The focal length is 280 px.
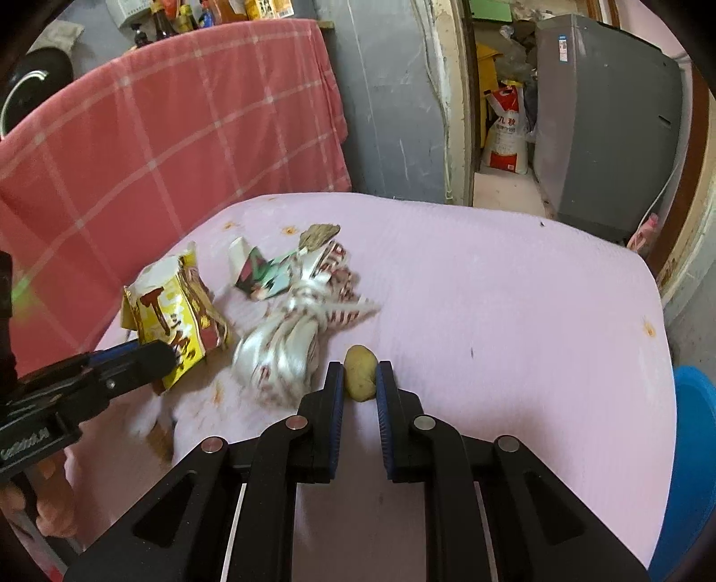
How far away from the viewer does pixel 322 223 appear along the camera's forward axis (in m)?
0.220

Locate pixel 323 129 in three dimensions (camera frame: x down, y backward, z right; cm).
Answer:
(-31.8, -44.5, -5.9)

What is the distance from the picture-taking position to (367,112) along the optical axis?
512 millimetres

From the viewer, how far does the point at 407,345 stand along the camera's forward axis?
129mm

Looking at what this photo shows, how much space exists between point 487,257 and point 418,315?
0.206 feet

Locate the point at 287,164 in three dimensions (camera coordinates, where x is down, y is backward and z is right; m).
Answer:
(-0.219, -0.403, -0.112)

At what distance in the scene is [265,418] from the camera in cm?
11.1

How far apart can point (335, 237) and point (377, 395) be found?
130mm

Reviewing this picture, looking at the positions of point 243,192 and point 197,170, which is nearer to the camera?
point 197,170

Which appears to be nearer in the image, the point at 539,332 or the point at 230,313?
the point at 539,332

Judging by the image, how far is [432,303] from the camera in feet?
0.467

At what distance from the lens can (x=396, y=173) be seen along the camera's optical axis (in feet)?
2.016

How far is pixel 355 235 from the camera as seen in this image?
0.651ft

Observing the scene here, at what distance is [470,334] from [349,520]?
0.325ft

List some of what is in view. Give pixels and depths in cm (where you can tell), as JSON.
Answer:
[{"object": "brownish scrap", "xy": [319, 233], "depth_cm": 20.8}, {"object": "knotted white ribbon", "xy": [291, 340], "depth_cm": 11.4}, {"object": "blue tub", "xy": [691, 469]}, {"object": "pink sheet", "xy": [514, 278], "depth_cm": 14.0}]

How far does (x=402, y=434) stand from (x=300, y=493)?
2.02 inches

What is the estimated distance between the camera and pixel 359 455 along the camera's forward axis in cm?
9.8

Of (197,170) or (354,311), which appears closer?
(354,311)
